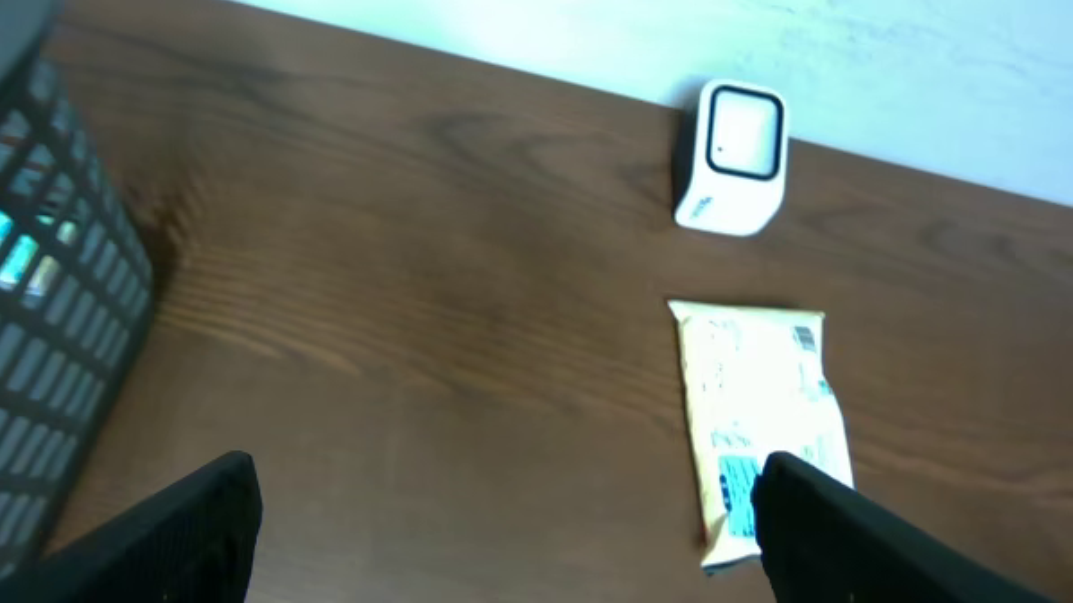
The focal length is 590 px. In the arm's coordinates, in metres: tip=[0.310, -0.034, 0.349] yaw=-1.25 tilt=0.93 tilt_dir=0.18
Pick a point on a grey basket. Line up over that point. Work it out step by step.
Grey basket: at (38, 270)
Going straight down, the gripper lands at: (406, 547)
Offset right in the picture ≈ -0.194 m
Offset up in the picture ≈ 0.114 m
Picture right, in the arm's axes = (cos(yaw), sin(yaw)) = (cos(-1.25), sin(-1.25)) = (0.315, -0.949)
Picture up, in the arm's axes = (-sin(yaw), cos(yaw)) = (0.949, 0.315)
Move = offset right × picture right + offset up × picture up = -0.194 × (0.315, -0.949) + 0.114 × (0.949, 0.315) = (0.047, 0.220) m
Target = tip + move = (0.310, -0.034) + (0.047, 0.220) = (0.357, 0.186) m
Length of the move = √(0.047² + 0.220²) = 0.225 m
Lined up already (within 0.02 m)? 0.225 ≥ 0.02, so no
